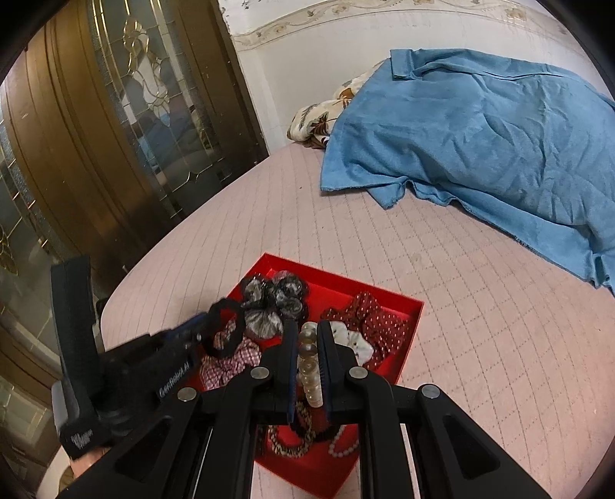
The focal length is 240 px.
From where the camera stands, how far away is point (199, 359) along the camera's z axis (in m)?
0.148

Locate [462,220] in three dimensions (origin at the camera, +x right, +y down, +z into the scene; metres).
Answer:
(0.305, -0.084, 0.372)

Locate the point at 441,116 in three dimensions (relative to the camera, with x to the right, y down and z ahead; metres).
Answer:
(0.297, -0.321, 0.369)

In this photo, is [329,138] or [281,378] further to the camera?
[329,138]

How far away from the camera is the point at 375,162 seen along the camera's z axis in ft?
1.543

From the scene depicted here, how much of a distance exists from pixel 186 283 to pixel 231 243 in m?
0.119

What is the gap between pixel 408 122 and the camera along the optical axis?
408 millimetres

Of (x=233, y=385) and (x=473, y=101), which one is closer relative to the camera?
(x=233, y=385)

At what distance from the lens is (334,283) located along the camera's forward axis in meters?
0.311

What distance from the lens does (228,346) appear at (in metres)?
0.184

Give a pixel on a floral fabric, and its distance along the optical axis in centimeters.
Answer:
[319, 115], 60.0 centimeters

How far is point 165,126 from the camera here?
0.685m

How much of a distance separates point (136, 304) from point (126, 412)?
1.313ft

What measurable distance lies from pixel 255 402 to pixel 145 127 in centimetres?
98.0

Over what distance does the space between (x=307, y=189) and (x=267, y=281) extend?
0.314 meters

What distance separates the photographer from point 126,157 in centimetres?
61.2

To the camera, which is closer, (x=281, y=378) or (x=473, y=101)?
(x=281, y=378)

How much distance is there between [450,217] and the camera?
0.384 metres

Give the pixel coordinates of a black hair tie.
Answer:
[227,307]

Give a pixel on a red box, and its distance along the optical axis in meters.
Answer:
[388, 294], 0.268 meters

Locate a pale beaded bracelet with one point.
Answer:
(308, 365)

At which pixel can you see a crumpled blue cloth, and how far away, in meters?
[481,146], 0.307 meters
